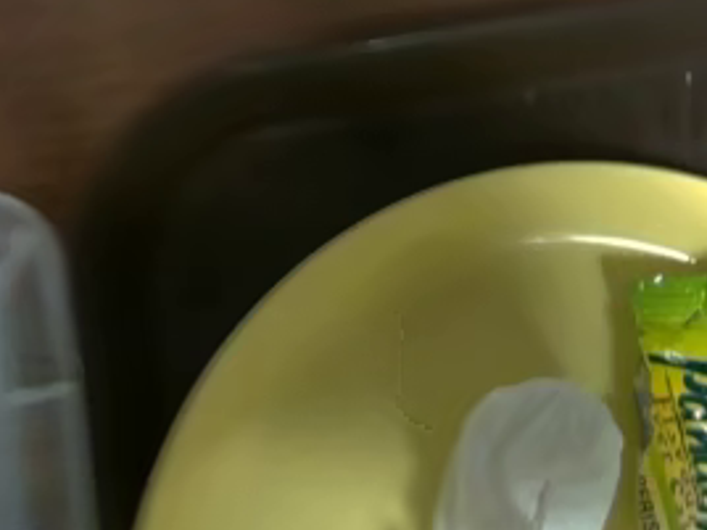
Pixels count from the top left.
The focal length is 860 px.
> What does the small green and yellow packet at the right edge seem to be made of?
It seems to be made of thin, shiny plastic wrapper material.
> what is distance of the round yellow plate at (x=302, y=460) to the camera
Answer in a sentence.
As far as I can tell, the round yellow plate at (x=302, y=460) is 18.2 cm from the camera.
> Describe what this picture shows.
A yellow plate with a green and yellow wrapped packet on it sits on a dark tray over a brown surface, with pale, blurry shapes at the left and bottom edges.
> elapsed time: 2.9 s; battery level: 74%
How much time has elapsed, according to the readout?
2.9 s
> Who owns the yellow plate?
The photo can't tell us who owns the plate.
